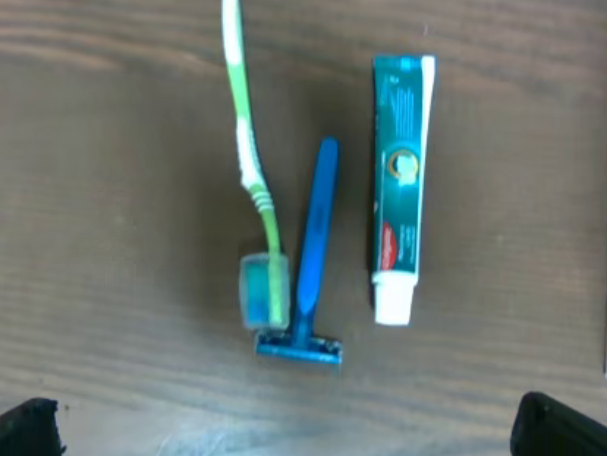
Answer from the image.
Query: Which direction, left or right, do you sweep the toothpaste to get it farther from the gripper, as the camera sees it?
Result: right
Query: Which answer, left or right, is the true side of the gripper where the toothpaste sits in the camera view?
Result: right
